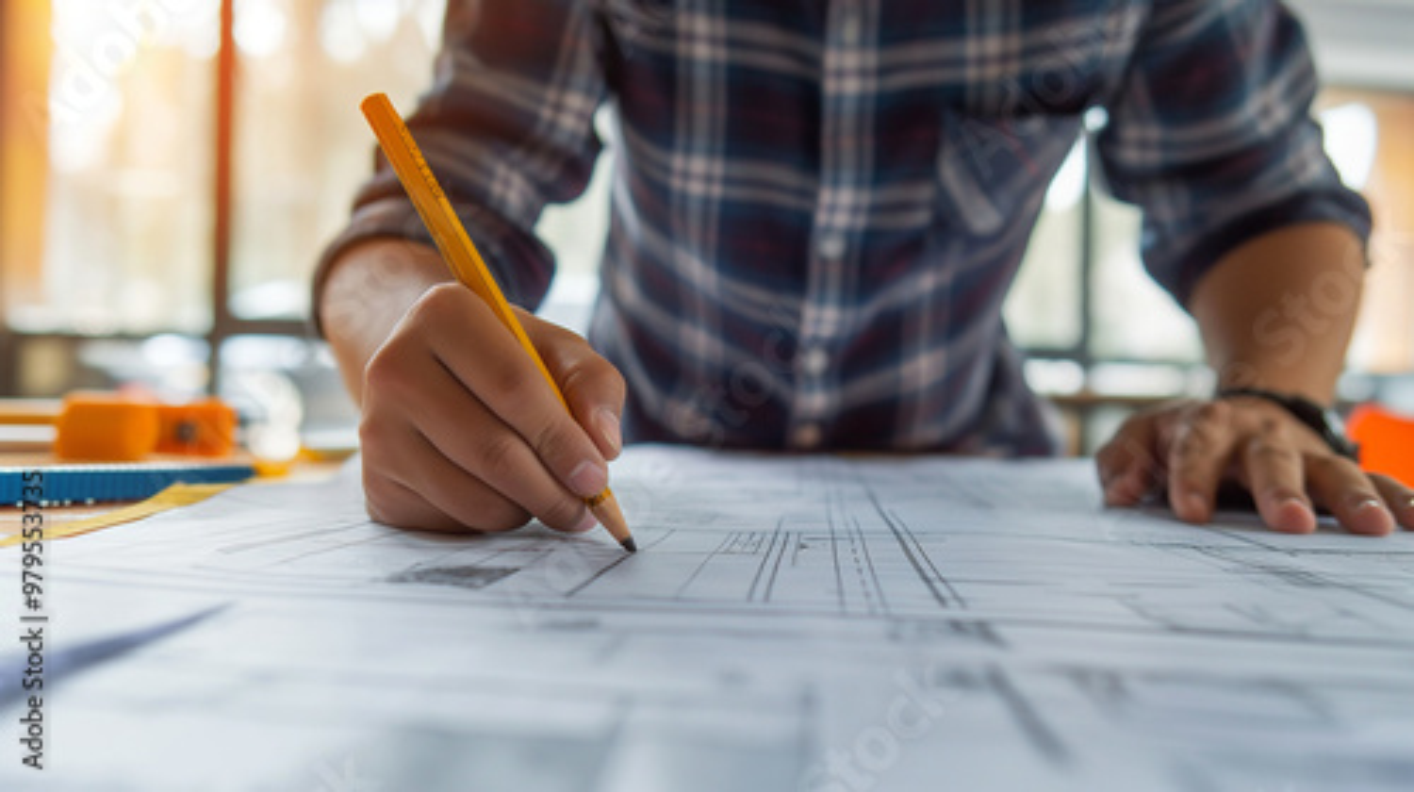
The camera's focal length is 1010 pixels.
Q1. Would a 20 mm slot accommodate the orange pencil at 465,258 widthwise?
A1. yes

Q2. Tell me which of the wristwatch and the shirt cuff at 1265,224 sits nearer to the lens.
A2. wristwatch

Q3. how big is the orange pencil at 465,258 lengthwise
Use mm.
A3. 159

